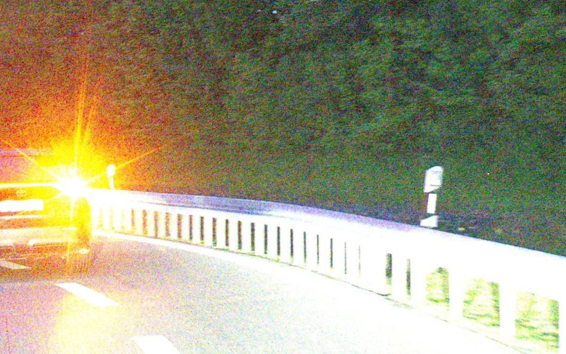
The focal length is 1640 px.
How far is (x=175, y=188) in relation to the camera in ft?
106

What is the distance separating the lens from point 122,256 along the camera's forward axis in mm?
24018

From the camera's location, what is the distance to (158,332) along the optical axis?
560 inches

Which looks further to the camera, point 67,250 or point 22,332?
point 67,250

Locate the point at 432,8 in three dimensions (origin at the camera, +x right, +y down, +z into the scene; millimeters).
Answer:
(2536, -2837, 27868)

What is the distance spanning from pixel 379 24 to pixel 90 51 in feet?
39.0

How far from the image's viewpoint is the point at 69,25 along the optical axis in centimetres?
4128

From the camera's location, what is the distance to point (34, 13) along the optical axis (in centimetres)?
4342

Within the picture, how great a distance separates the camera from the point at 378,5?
98.2 feet

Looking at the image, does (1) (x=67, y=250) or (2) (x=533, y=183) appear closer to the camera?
(1) (x=67, y=250)

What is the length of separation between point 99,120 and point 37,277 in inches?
787

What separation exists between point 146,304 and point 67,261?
316 centimetres

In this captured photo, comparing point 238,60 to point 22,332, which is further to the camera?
point 238,60

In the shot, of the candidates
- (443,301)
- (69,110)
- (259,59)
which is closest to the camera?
(443,301)

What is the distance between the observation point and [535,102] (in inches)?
897

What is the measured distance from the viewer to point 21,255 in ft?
62.8

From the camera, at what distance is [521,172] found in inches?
893

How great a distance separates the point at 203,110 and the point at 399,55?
973cm

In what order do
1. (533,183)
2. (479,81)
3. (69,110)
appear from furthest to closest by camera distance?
(69,110), (479,81), (533,183)

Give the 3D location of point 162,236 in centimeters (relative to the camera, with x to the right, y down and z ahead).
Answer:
(-209, 103, 2880)

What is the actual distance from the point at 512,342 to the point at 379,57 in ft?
50.3

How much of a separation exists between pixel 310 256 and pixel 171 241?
22.7 ft

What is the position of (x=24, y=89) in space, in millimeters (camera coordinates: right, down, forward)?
(-6838, -2310, 43765)
